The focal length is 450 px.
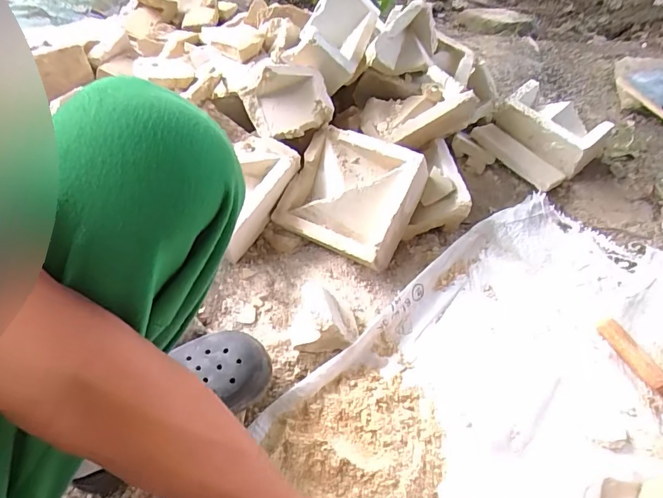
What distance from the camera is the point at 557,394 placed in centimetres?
65.9

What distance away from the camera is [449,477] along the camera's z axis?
1.953ft

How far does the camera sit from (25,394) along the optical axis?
0.227m

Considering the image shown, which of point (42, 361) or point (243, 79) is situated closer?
point (42, 361)

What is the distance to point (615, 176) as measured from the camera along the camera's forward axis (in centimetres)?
93.9

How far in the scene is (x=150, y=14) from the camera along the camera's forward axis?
107.3cm

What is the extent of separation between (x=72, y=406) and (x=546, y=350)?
2.202 feet

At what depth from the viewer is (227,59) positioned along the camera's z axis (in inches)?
33.63

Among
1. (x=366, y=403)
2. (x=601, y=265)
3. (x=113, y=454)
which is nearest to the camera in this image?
(x=113, y=454)

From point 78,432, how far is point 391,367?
0.493 metres

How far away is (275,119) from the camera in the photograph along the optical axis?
762 mm

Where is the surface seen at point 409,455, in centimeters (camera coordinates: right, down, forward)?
(10.3, 27.1, 59.5)

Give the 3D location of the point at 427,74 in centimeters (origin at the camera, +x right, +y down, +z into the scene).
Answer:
(17.9, -32.7, 84.6)

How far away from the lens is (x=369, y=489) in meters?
0.575

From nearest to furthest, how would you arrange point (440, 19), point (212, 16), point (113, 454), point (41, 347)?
1. point (41, 347)
2. point (113, 454)
3. point (212, 16)
4. point (440, 19)

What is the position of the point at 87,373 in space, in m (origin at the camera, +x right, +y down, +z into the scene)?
(-0.129, 0.066, 0.239)

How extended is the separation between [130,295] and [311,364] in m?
0.435

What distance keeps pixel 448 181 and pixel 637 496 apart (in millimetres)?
521

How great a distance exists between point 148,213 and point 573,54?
4.441ft

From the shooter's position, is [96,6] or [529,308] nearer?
[529,308]

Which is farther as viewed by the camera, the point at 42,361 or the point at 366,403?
the point at 366,403

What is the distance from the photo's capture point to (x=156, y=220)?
253mm

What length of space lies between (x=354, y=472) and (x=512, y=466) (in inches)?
8.20
